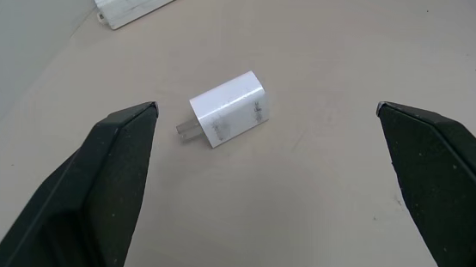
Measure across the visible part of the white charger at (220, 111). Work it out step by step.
True span ≈ 3.7 cm
Edge pixels: (210, 90), (234, 137)
Apparent span = √((234 - 210)² + (137 - 90)²) = 53 px
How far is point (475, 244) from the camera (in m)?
0.063
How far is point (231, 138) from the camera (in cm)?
23.3
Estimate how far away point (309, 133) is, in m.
0.228
